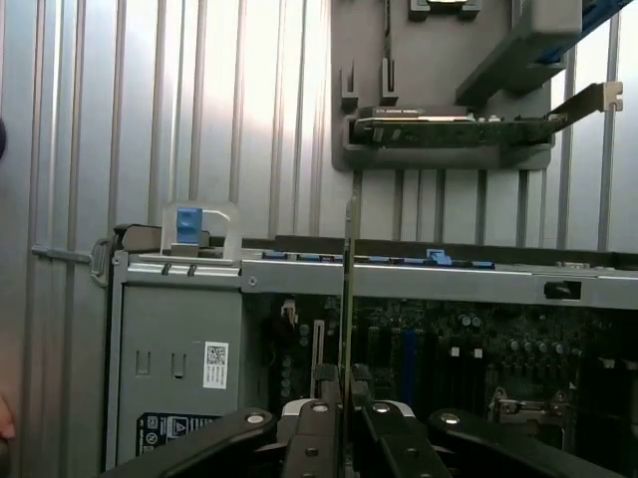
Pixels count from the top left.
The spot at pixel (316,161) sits 37.8 centimeters from the camera.
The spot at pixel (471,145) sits 34.9 centimeters from the camera.
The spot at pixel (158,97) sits 38.0 centimeters from the camera.
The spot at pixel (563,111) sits 29.6 centimeters from the camera.
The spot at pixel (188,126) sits 38.0 centimeters from the camera.
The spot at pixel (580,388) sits 35.6 centimeters from the camera.
